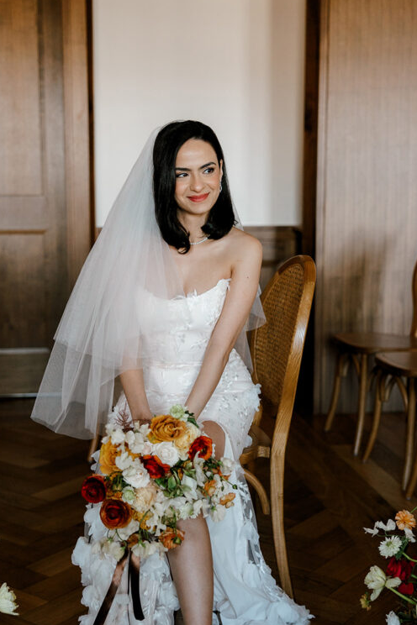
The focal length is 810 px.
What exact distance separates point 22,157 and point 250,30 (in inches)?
59.7

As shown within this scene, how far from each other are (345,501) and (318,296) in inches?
61.7

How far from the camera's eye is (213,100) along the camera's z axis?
471 centimetres

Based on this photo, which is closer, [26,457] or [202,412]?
[202,412]

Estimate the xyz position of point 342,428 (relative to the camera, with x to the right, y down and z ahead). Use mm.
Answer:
(709, 617, 4267)

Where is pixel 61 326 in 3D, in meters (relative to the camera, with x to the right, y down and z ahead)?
(-0.41, 0.04, 2.23)

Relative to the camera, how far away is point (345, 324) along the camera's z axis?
4541mm

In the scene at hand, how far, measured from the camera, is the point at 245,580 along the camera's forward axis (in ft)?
7.02

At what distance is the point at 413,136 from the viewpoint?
450 centimetres

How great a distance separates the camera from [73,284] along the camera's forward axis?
4779 mm

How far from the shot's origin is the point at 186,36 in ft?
15.3

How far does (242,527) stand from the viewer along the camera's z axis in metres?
2.15

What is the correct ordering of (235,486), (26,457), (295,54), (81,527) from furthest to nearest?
(295,54), (26,457), (81,527), (235,486)

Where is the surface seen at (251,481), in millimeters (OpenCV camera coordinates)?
(123, 482, 2277)

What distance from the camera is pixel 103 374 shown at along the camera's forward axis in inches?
86.6

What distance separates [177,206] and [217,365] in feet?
1.57

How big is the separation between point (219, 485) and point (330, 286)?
9.38 ft

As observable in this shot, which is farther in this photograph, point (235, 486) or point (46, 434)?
point (46, 434)

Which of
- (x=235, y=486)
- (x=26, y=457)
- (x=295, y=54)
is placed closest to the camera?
(x=235, y=486)

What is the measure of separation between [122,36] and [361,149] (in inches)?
58.7

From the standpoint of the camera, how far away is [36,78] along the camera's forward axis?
15.5 ft

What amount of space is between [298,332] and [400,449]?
184cm

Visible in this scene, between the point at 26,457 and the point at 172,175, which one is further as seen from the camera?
the point at 26,457
